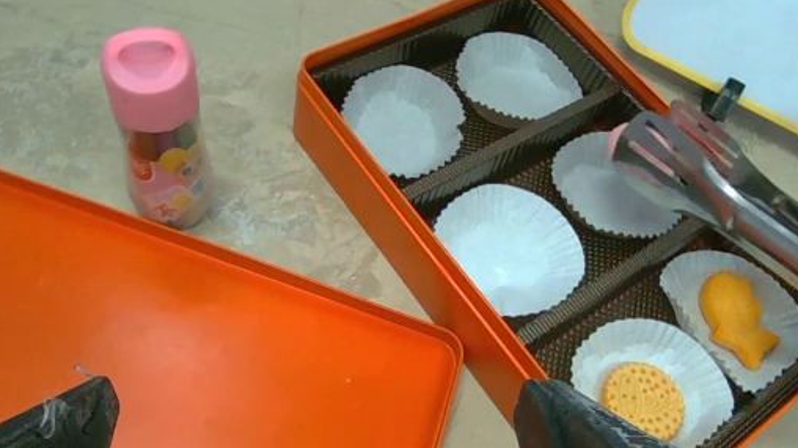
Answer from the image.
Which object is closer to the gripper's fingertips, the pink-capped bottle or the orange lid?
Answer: the pink-capped bottle
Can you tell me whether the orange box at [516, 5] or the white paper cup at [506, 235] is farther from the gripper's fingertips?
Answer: the orange box
